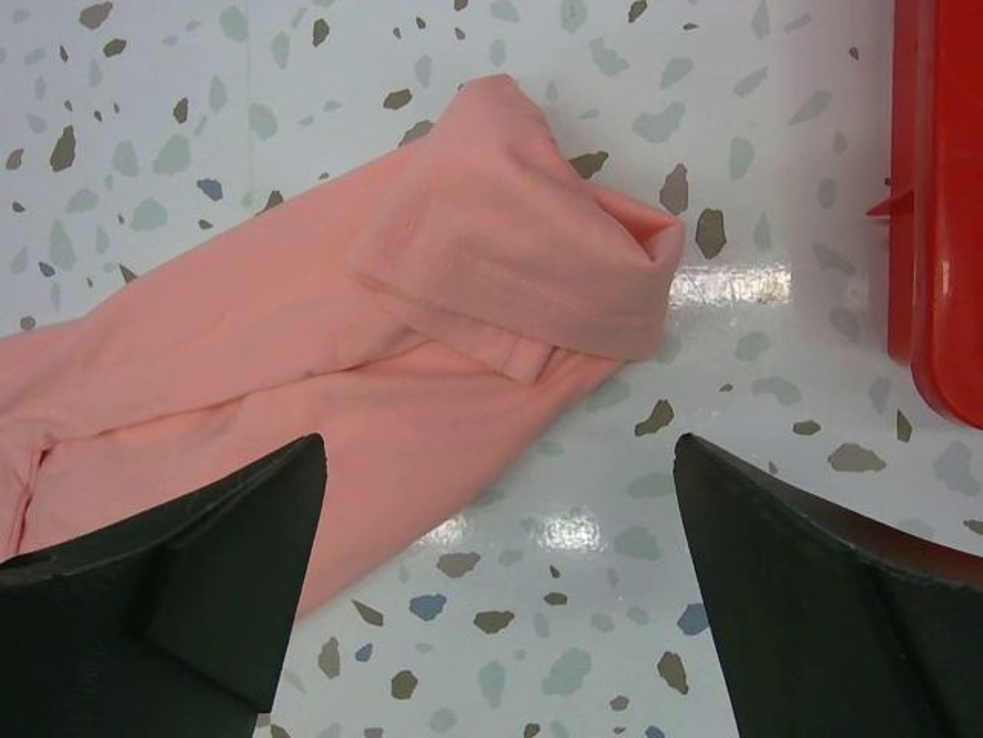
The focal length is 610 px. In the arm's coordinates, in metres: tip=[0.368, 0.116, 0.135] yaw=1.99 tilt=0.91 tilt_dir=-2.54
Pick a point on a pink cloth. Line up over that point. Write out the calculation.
Pink cloth: pixel (415, 314)
Spot straight below the gripper: (561, 423)
Gap right in the picture ≈ -0.057 m
Gap up in the picture ≈ 0.046 m
Picture right, in the arm's axes = (cos(yaw), sin(yaw)) = (cos(1.99), sin(1.99)) = (-0.407, 0.913)
Picture up, in the arm's axes = (-sin(yaw), cos(yaw)) = (-0.913, -0.407)
Move = gap right × picture right + gap up × picture up = -0.057 × (-0.407, 0.913) + 0.046 × (-0.913, -0.407) = (-0.019, -0.071) m
Target = tip + move = (0.368, 0.116) + (-0.019, -0.071) = (0.349, 0.045) m
Length of the move = √((-0.019)² + (-0.071)²) = 0.073 m
Lined up before moving (within 0.02 m)? 0.073 ≥ 0.02, so no
